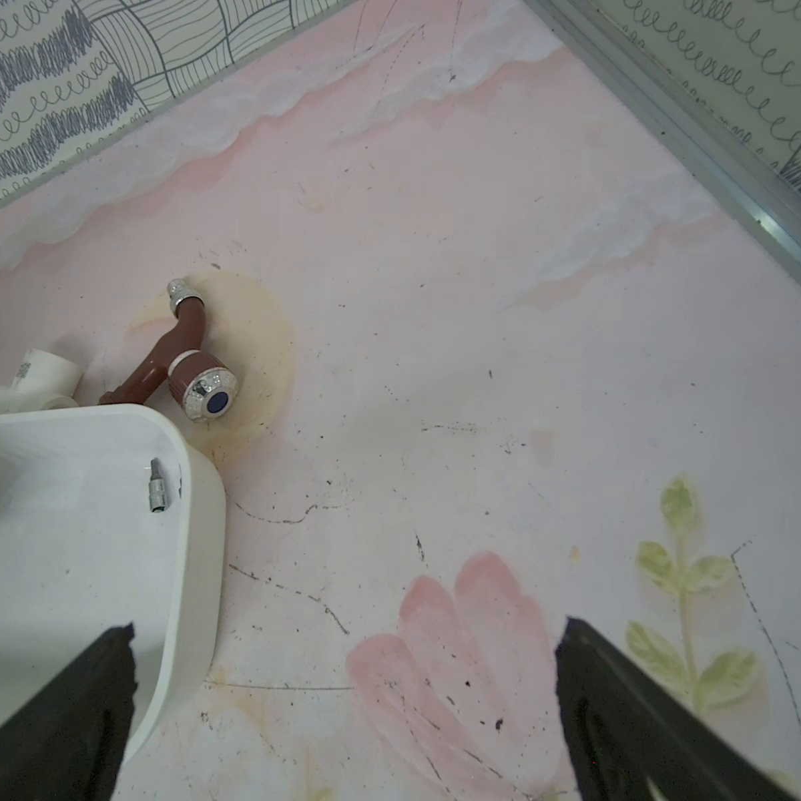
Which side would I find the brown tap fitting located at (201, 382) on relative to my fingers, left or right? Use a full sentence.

The lateral correction needed for the brown tap fitting located at (201, 382) is to the left.

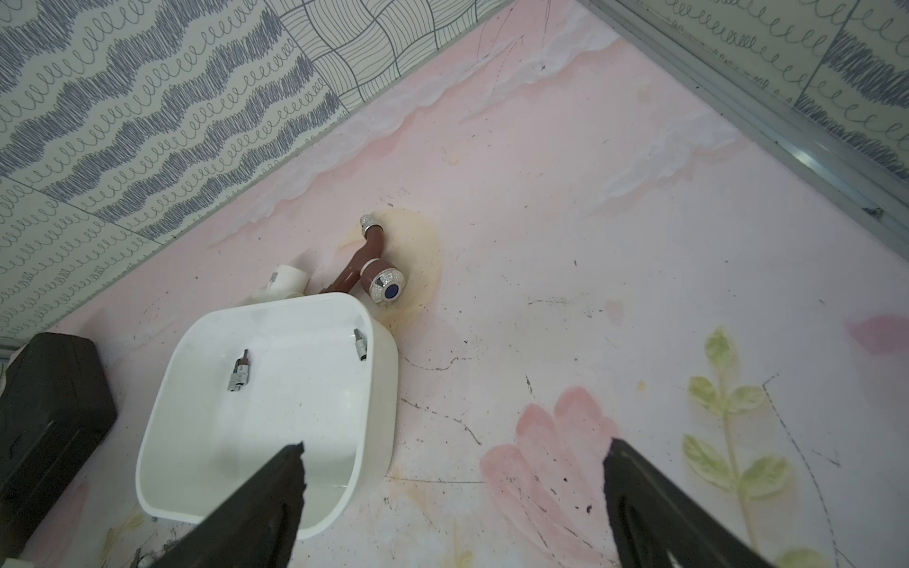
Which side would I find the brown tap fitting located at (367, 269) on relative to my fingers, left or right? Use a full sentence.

The lateral correction needed for the brown tap fitting located at (367, 269) is to the left.

